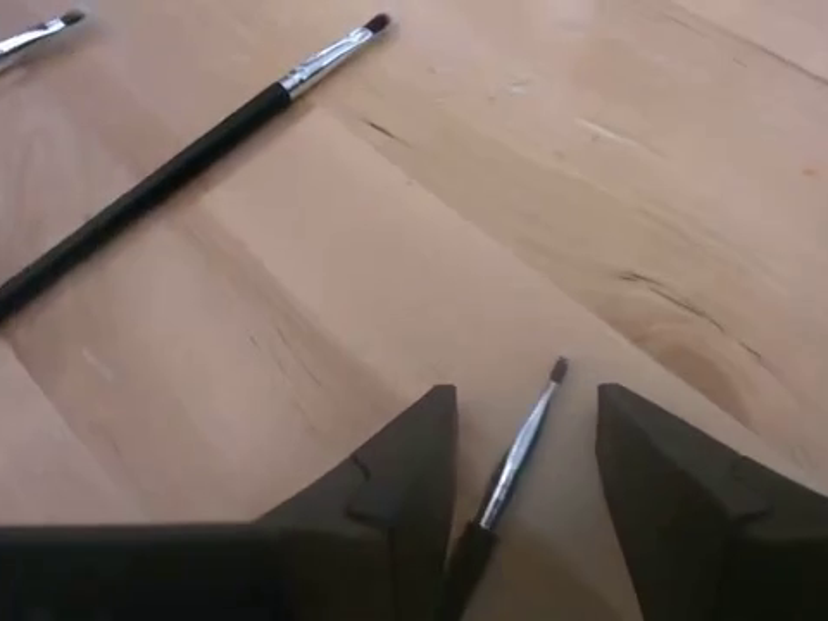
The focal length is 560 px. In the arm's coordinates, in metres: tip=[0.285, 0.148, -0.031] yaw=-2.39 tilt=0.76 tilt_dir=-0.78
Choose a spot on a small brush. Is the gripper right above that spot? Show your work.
Small brush: at (516, 451)
Going straight down, the gripper lands at: (533, 409)
Offset right in the image ≈ -0.004 m
Offset up in the image ≈ -0.010 m
Image right, in the arm's axes = (cos(yaw), sin(yaw)) = (cos(-2.39), sin(-2.39)) = (-0.731, -0.683)
Image up, in the arm's axes = (-sin(yaw), cos(yaw)) = (0.683, -0.731)
Move = offset right × image right + offset up × image up = -0.004 × (-0.731, -0.683) + (-0.010) × (0.683, -0.731) = (-0.004, 0.010) m
Target = tip + move = (0.285, 0.148) + (-0.004, 0.010) = (0.281, 0.158) m
Length of the move = √((-0.004)² + 0.010²) = 0.011 m
Lined up (within 0.02 m)? 0.011 < 0.02, so yes
